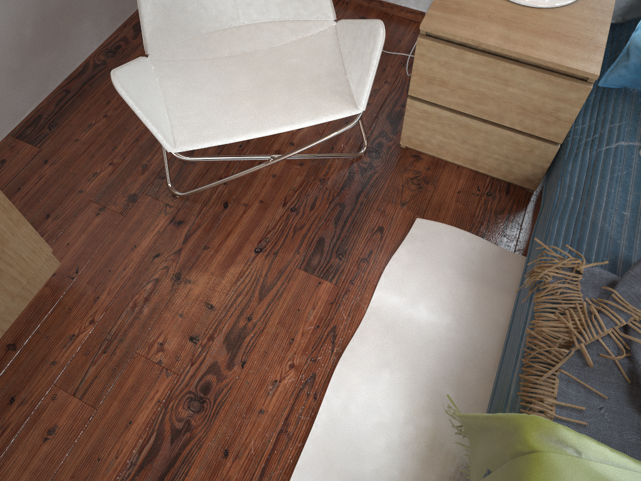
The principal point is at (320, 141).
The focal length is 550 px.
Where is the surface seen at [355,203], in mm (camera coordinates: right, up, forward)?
(106, -187, 1639)

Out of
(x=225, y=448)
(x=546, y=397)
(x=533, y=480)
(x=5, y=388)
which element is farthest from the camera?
(x=5, y=388)

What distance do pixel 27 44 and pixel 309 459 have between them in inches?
58.6

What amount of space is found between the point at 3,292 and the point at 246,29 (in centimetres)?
97

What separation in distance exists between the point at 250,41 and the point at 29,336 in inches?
39.8

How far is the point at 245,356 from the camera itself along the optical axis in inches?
53.9

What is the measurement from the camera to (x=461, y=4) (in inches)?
55.2

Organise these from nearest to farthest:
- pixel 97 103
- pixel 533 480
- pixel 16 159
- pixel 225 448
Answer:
pixel 533 480 < pixel 225 448 < pixel 16 159 < pixel 97 103

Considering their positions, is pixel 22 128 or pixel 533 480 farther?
pixel 22 128

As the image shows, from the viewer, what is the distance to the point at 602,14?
137 cm

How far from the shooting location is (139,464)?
48.4 inches

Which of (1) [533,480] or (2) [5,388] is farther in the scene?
(2) [5,388]

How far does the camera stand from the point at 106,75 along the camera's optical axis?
6.51ft

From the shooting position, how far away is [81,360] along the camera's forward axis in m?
1.37

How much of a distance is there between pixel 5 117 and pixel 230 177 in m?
0.82

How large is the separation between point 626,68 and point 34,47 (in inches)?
71.0

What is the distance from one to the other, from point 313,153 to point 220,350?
26.0 inches

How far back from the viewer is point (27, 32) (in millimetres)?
1757

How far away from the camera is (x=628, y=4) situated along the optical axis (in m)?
1.70

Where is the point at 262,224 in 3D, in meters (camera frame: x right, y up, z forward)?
(-0.17, -0.24, 1.60)

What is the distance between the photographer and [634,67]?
1.45 m

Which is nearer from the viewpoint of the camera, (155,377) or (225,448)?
(225,448)

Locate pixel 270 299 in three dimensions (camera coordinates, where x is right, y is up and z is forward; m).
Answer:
(-0.13, -0.42, 1.46)
